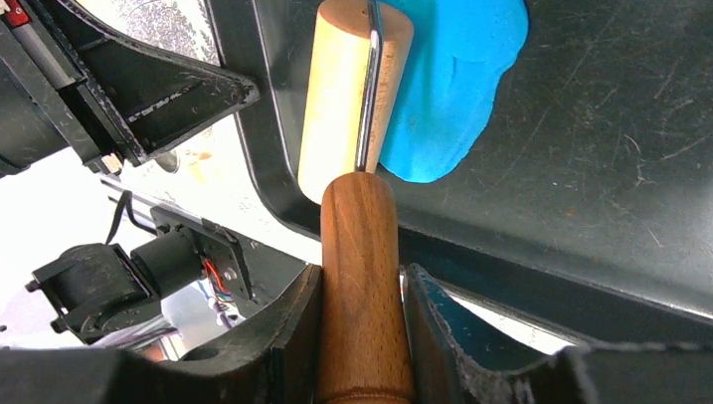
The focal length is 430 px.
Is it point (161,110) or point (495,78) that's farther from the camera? Point (161,110).
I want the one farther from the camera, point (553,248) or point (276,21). Point (276,21).
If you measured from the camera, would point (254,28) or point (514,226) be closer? Point (514,226).
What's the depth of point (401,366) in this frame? 4.2 inches.
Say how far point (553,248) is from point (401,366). 4.5 inches.
